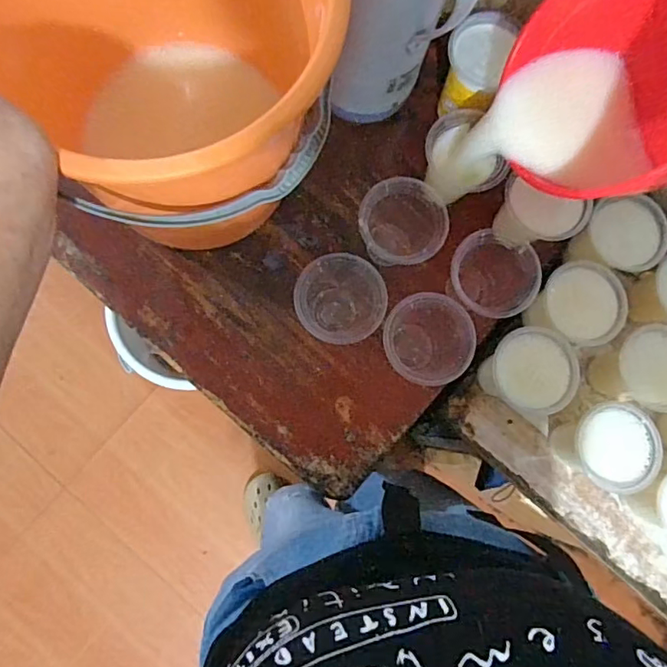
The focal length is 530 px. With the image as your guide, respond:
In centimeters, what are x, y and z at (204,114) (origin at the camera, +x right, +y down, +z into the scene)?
(-16.1, -27.0, 64.1)

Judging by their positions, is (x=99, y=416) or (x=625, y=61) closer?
(x=625, y=61)

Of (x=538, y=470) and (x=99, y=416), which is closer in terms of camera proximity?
(x=538, y=470)

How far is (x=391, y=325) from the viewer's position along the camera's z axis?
0.542m

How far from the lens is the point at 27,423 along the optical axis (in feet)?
4.350

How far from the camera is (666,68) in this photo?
0.473 metres

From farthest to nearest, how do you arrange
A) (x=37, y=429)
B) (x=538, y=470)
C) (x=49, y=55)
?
(x=37, y=429) > (x=538, y=470) > (x=49, y=55)

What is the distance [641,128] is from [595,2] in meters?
0.126

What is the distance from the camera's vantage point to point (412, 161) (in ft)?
2.292

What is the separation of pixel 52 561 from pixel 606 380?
4.393 ft

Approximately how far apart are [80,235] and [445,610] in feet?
1.874

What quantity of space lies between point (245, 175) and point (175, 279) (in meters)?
0.199

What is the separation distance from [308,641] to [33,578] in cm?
139.9

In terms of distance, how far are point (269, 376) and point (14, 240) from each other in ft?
1.194

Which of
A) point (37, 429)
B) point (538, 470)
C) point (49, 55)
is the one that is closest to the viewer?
point (49, 55)

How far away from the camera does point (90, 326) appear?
136.4 centimetres

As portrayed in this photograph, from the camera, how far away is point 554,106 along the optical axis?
21.50 inches

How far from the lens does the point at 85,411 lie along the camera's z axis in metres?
1.347

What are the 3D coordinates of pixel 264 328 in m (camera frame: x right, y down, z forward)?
(-0.084, -0.007, 0.633)

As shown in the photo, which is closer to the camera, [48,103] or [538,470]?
[48,103]

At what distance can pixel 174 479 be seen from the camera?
133.7cm

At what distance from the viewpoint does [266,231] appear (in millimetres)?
647

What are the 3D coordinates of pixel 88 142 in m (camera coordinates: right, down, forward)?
(-0.286, -0.223, 0.597)
